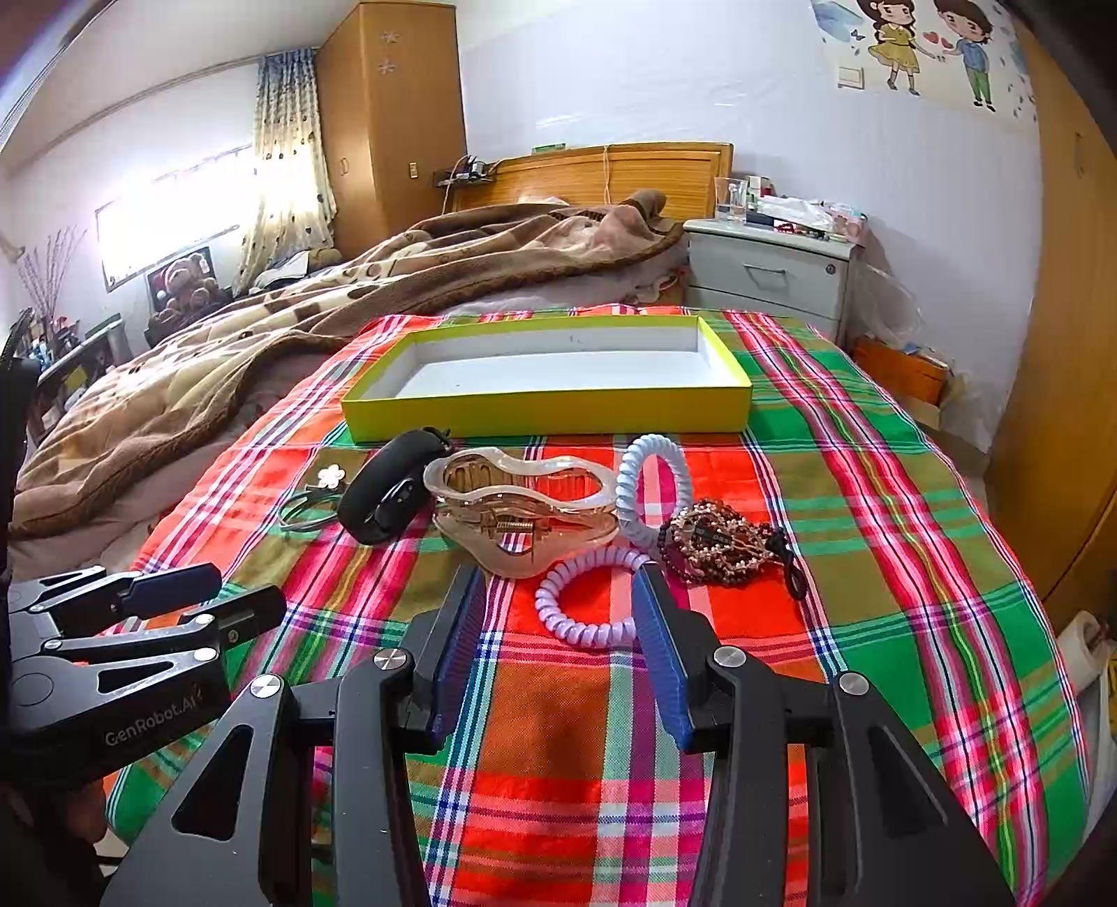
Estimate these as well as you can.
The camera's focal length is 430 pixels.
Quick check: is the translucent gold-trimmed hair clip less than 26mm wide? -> Nope.
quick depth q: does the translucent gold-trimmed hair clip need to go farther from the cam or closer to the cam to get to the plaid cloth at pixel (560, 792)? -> Closer.
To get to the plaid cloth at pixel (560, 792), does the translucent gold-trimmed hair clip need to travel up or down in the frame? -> Down.
